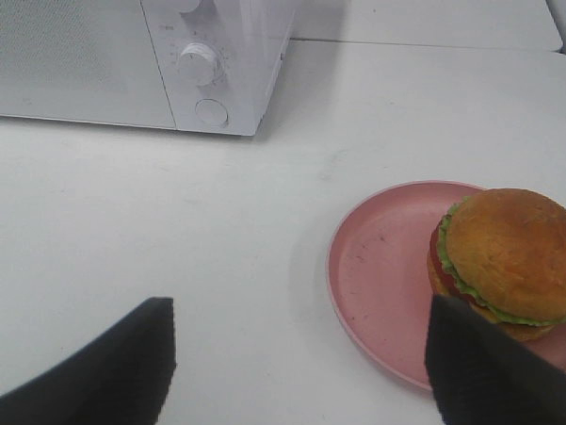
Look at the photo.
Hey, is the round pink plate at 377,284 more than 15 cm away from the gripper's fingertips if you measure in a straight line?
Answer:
yep
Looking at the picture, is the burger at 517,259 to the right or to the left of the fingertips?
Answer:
right
